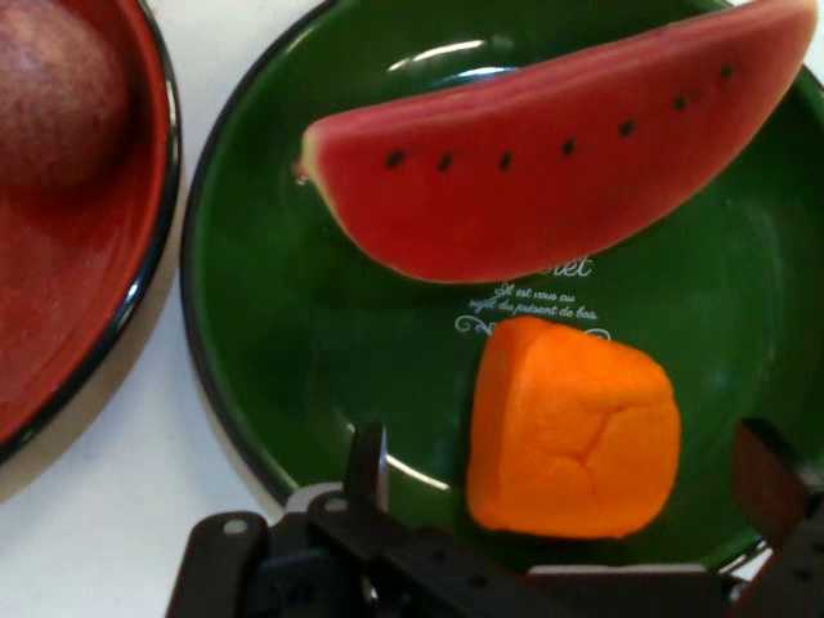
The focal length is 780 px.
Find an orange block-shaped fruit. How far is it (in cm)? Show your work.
Pixel: (573, 431)
Opposite edges: (470, 419), (680, 445)
Span in pixels = √((680 - 470)² + (445 - 419)²) = 212 px
Real span ≈ 6.1 cm
Depth = focal length × real span / span in pixels = 780 × 6.1 / 212 = 22.4 cm
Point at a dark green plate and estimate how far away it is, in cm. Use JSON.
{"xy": [323, 335], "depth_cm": 26.9}
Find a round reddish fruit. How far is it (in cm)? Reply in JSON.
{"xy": [52, 90], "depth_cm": 24.1}
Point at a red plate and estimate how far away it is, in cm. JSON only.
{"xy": [65, 285], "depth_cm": 27.3}
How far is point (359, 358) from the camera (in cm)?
26.6
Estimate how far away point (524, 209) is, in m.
0.238
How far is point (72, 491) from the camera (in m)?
0.256
